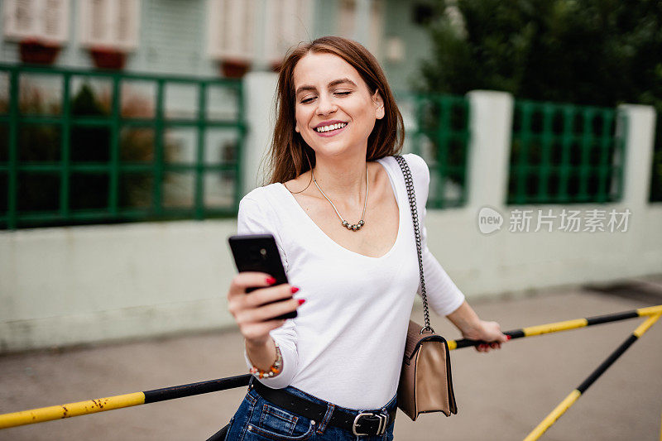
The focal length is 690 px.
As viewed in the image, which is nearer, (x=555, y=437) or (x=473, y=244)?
(x=555, y=437)

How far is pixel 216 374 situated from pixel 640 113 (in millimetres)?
6073

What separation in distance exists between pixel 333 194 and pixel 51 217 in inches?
140

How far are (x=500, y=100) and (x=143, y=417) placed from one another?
4734 millimetres

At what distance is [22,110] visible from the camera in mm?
5258

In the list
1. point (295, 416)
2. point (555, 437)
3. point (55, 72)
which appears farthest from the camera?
point (55, 72)

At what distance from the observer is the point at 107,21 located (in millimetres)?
9445

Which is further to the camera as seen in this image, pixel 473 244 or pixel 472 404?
pixel 473 244

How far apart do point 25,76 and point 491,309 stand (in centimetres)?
499

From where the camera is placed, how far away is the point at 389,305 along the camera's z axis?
1670mm

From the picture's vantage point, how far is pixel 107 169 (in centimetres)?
502

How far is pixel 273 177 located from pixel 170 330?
358cm

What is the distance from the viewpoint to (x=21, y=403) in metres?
3.93

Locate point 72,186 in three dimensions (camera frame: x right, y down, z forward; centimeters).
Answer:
(-194, -25, 520)

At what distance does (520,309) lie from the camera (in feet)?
22.1

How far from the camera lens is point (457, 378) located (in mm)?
4746

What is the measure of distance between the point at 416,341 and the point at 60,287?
356 centimetres

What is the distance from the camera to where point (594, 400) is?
14.7ft

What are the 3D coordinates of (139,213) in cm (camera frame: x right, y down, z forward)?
(-143, -6, 519)

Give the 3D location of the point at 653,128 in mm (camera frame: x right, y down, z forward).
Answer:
(3858, -1100, 8297)

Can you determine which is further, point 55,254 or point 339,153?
point 55,254

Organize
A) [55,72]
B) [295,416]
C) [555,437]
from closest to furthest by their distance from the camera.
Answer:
1. [295,416]
2. [555,437]
3. [55,72]

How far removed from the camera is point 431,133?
21.9 feet
